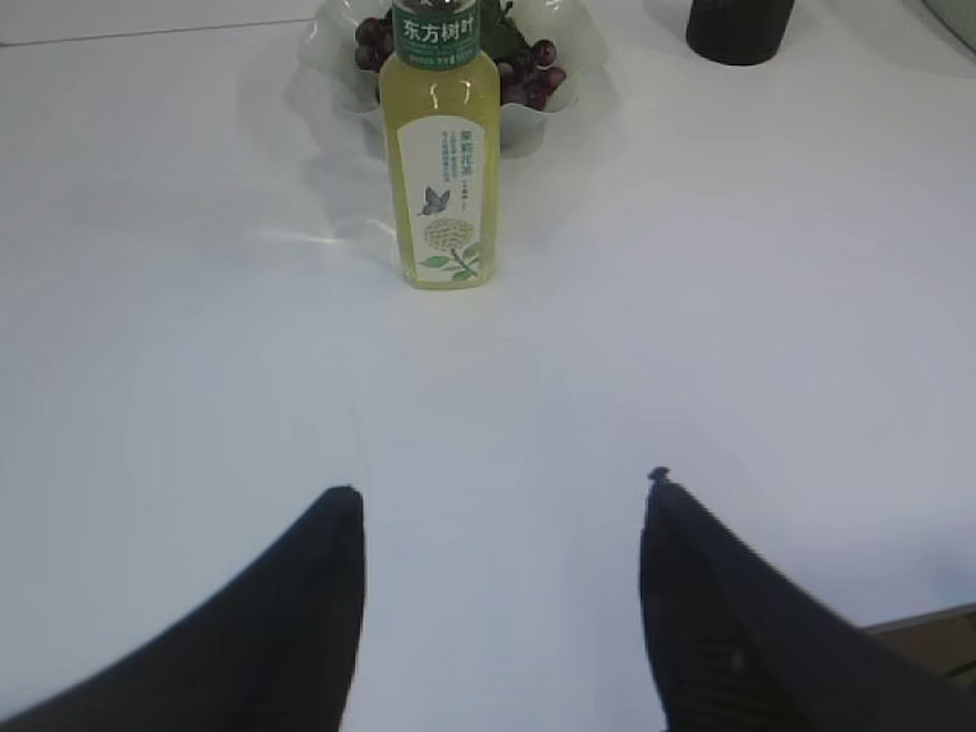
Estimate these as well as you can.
TCP delta to the bottle at <438, 83> (millimeters; count right and down and forward as positive): [-28, -59, 281]
